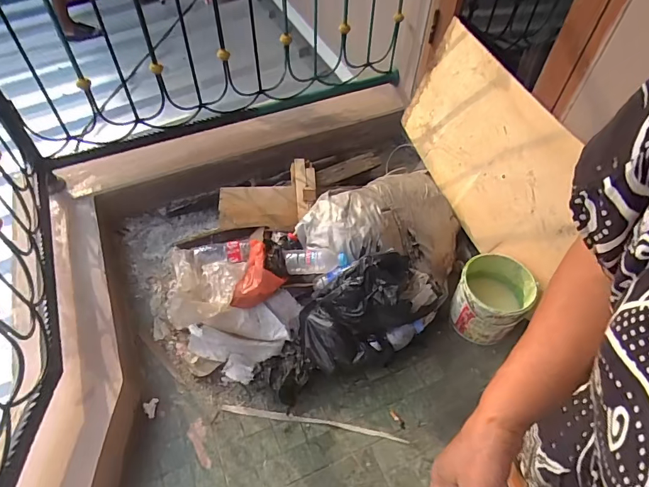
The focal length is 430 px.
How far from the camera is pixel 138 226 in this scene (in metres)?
1.48

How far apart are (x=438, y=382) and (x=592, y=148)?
92.7cm

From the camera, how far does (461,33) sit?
4.066 feet

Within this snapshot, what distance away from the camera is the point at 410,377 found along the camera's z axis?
45.25 inches

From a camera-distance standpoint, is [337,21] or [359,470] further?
[337,21]

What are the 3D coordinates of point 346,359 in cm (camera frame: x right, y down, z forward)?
(5.6, 29.0, 106.6)

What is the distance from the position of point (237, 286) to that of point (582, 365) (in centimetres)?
87.3

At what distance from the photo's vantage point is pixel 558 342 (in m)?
0.38

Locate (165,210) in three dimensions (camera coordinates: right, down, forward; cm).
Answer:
(-54.8, -11.4, 147.6)

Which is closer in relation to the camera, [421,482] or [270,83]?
[421,482]

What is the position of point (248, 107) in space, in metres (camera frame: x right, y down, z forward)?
(-0.272, -0.488, 1.532)

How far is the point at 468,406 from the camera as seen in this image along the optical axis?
1099 mm

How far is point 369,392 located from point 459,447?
752 millimetres

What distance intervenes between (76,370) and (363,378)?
704 mm

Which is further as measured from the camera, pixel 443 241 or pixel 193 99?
pixel 193 99

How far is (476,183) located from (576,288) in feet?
3.04

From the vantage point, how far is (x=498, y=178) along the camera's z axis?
1.17 meters

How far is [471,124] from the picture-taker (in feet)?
4.09

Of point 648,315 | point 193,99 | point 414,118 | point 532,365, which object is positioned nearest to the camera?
point 648,315

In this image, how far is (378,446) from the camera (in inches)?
40.90

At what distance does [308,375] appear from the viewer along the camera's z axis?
1.10 meters

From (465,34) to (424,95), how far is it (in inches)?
9.30

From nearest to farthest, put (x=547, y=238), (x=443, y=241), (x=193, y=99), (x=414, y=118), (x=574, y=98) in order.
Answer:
(x=574, y=98)
(x=547, y=238)
(x=443, y=241)
(x=414, y=118)
(x=193, y=99)
